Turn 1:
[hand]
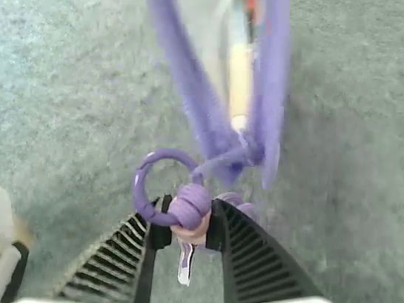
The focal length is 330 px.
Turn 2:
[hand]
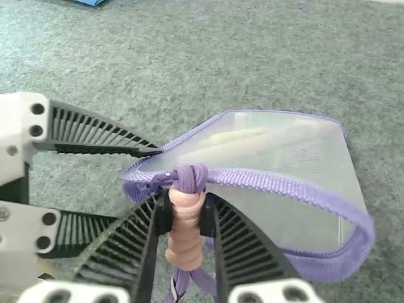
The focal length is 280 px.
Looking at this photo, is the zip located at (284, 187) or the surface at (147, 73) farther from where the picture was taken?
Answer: the surface at (147, 73)
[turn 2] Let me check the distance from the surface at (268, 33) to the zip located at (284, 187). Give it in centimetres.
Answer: approximately 34.2 cm
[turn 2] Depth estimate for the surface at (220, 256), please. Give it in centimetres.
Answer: approximately 9.1 cm
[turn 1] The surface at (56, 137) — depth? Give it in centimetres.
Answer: approximately 29.8 cm
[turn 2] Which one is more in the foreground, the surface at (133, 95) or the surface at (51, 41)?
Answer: the surface at (133, 95)
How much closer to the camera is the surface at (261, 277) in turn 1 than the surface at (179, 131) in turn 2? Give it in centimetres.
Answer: 24.2 cm
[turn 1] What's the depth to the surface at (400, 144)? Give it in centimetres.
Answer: approximately 27.8 cm
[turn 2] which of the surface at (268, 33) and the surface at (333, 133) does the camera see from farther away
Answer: the surface at (268, 33)
